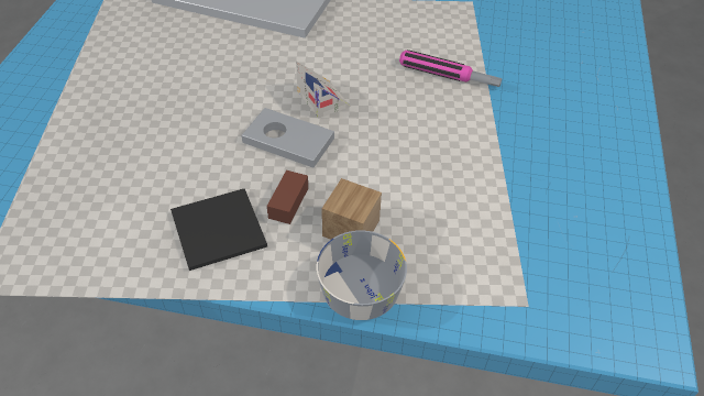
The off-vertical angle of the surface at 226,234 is 90°.
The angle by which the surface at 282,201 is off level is 0°.
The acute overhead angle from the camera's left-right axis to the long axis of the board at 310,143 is 25°.
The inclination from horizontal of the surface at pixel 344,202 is 0°.
